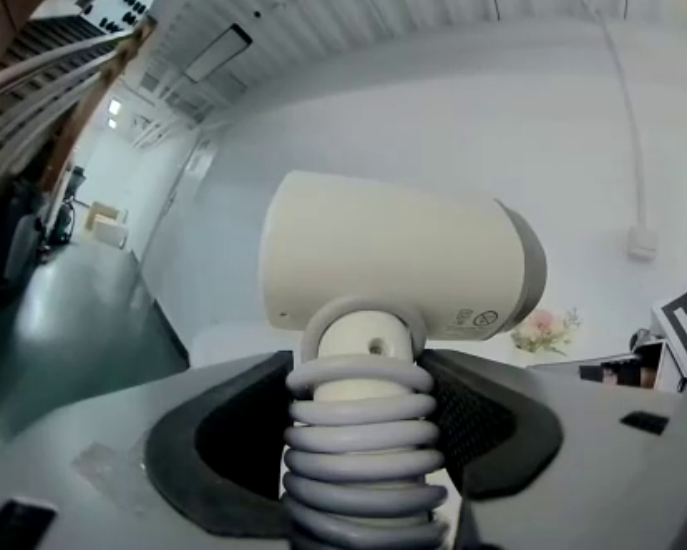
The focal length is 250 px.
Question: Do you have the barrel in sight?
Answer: Yes

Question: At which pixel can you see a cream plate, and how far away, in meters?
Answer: No cream plate in view

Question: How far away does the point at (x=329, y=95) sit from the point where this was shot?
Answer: 1.38 m

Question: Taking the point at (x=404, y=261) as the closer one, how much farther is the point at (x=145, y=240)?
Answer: 2.66 m

